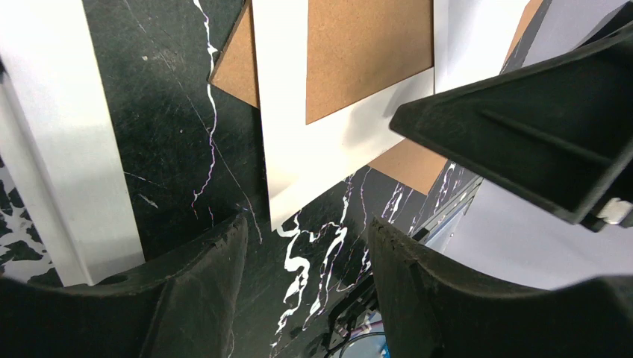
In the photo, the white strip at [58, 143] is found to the left of the gripper.
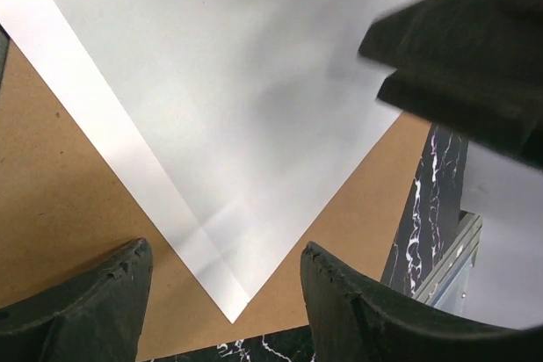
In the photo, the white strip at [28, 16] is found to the left of the gripper.
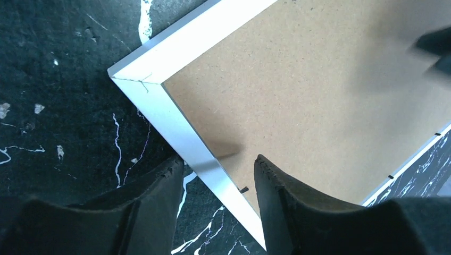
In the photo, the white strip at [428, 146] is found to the right of the gripper.
